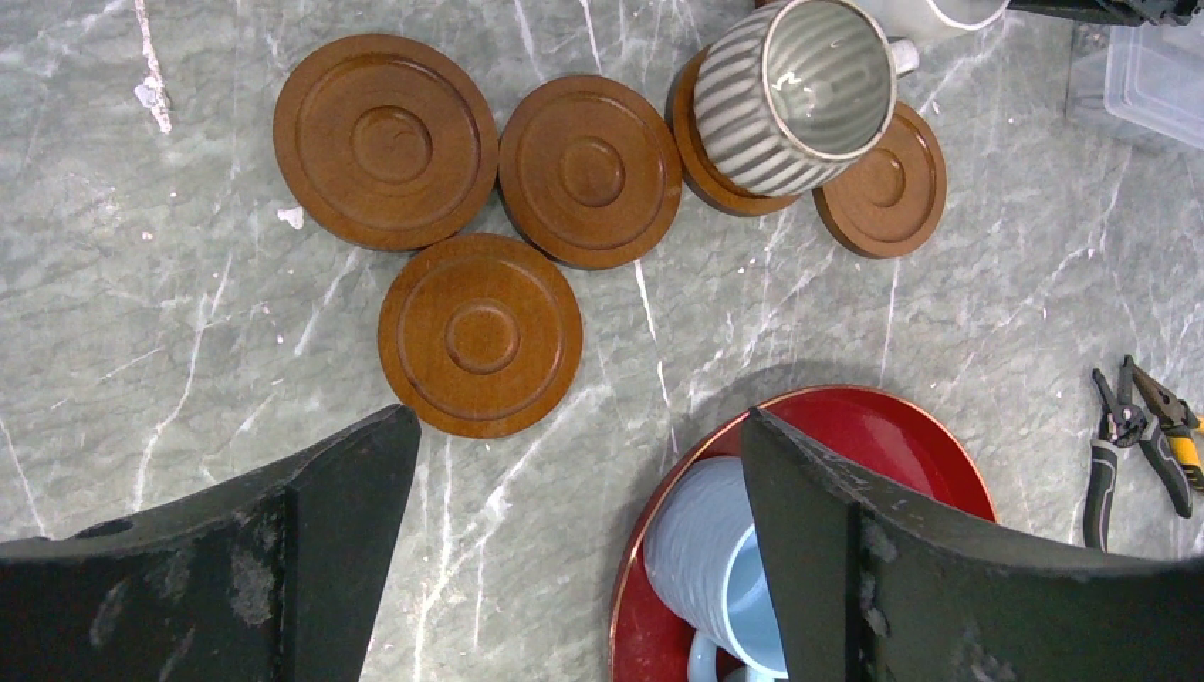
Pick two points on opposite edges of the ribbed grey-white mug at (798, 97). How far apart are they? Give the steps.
Actual size ≈ 9.8 cm
Edges: (716, 43), (873, 146)
Size in the image = √((873 - 716)² + (146 - 43)²) = 188 px
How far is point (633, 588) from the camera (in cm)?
35.6
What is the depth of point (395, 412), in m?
0.137
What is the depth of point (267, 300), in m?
0.303
